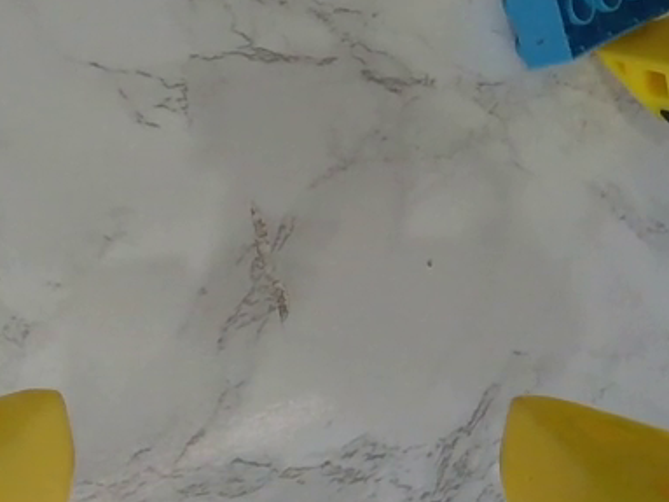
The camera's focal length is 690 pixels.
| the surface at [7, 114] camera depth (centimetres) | 16.0 |
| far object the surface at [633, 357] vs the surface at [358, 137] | surface at [633, 357] |
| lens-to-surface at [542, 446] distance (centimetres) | 8.6 |
